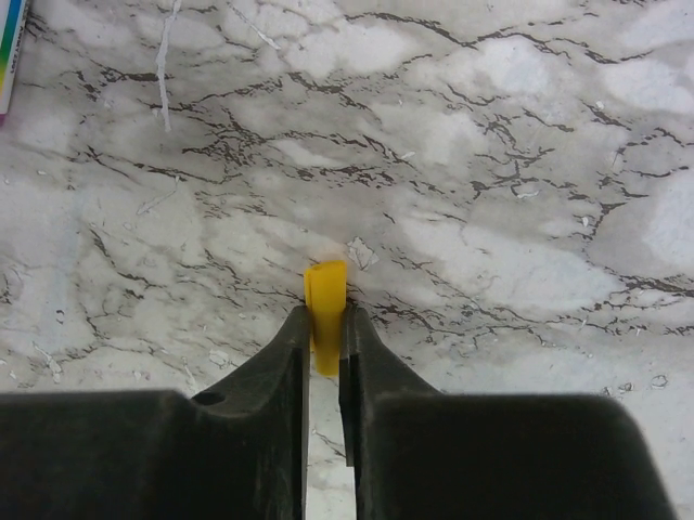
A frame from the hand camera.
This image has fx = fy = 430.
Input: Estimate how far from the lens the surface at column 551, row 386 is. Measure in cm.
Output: It's roughly 15.8 cm from the lens.
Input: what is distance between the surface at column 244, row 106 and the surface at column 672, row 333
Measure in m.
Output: It comes to 0.163 m.
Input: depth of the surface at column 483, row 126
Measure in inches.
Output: Its depth is about 5.0 in.
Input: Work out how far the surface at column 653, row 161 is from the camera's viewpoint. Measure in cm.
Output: The camera is 12.8 cm from the surface at column 653, row 161.
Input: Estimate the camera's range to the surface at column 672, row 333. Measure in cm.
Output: I'd say 14.8 cm.
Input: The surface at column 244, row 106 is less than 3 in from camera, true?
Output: no
